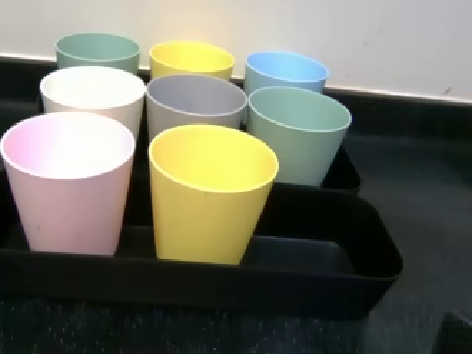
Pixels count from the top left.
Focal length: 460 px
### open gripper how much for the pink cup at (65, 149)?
Looks like 6.5 cm.

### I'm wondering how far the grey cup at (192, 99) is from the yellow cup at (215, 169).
Straight line: 8.5 cm.

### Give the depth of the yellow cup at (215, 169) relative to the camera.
Approximately 31.3 cm.

